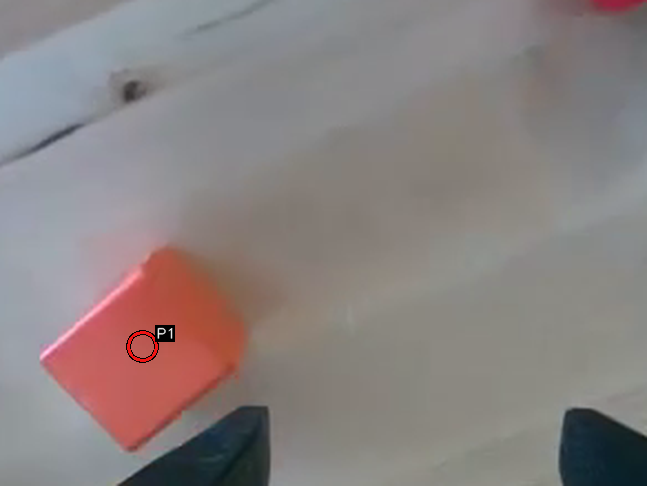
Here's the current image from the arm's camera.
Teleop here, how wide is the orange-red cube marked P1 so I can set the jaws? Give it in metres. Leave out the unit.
0.028

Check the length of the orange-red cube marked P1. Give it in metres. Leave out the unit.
0.043

